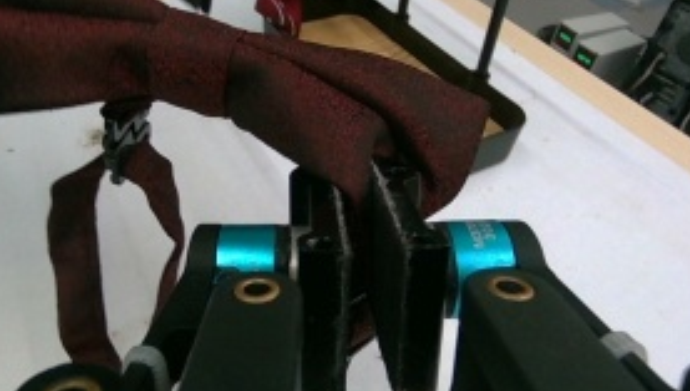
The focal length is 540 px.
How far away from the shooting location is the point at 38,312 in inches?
9.59

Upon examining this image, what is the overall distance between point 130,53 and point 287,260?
4.6 cm

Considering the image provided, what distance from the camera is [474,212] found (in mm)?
325

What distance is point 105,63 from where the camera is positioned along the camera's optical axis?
91mm

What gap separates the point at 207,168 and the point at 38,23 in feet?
0.784

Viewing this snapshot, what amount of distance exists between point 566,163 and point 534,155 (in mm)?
21

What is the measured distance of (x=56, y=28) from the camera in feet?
0.289

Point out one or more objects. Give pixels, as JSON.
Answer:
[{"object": "small metal clasp", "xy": [125, 135]}]

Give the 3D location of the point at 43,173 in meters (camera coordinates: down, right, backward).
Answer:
(-0.013, -0.180, -0.306)

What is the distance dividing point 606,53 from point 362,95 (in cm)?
164.0

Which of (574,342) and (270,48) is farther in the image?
(270,48)

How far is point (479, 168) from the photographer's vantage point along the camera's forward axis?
0.348 metres

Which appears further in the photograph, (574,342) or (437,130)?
(437,130)

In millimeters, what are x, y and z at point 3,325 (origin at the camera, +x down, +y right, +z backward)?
(60, -158, -237)

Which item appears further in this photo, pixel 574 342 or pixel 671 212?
pixel 671 212

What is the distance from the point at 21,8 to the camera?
3.44 inches

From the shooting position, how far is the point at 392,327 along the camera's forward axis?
0.279 ft

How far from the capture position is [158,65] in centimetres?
9.1
